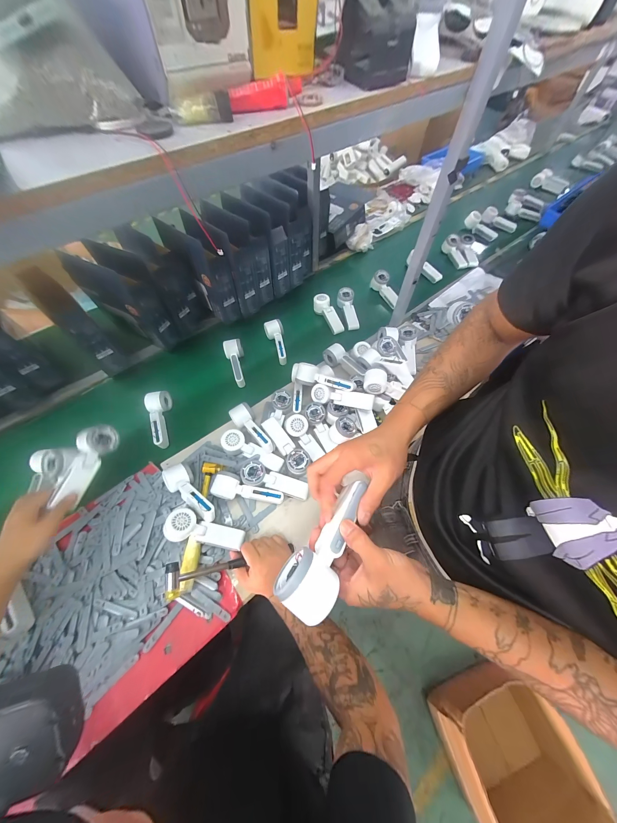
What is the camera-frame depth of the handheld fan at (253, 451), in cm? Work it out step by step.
Edge pixels: (221, 435), (283, 463)
True size across the view ≈ 17.3 cm
Size in pixels = sqrt((283 - 221)^2 + (463 - 435)^2) = 68 px
Focal length ≈ 260 px
Depth = focal length * true size / size in pixels = 260 * 17.3 / 68 = 66.1 cm
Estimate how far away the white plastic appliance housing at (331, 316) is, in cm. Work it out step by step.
Edge pixels: (317, 294), (336, 335)
True size across the view ≈ 15.9 cm
Size in pixels = sqrt((336 - 317)^2 + (335 - 294)^2) = 45 px
Depth = focal length * true size / size in pixels = 260 * 15.9 / 45 = 91.9 cm
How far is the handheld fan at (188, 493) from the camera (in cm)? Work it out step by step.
Edge pixels: (169, 467), (208, 522)
True size across the view ≈ 15.3 cm
Size in pixels = sqrt((208 - 169)^2 + (522 - 467)^2) = 67 px
Depth = focal length * true size / size in pixels = 260 * 15.3 / 67 = 59.4 cm
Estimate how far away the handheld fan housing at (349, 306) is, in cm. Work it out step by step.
Edge pixels: (343, 287), (351, 330)
True size across the view ≈ 15.9 cm
Size in pixels = sqrt((351 - 343)^2 + (330 - 287)^2) = 44 px
Depth = focal length * true size / size in pixels = 260 * 15.9 / 44 = 94.0 cm
